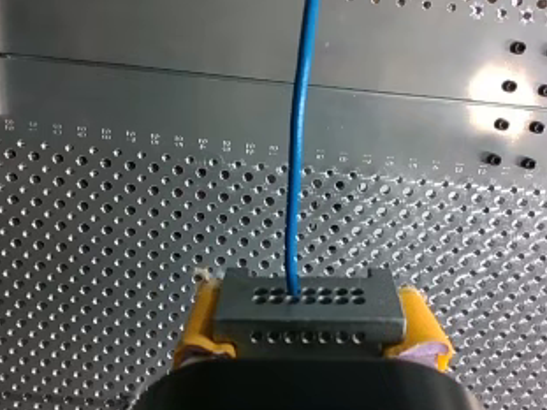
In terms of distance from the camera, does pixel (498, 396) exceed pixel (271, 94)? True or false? True.
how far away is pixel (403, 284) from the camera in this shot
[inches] 18.9
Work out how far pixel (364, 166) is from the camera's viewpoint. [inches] 17.7
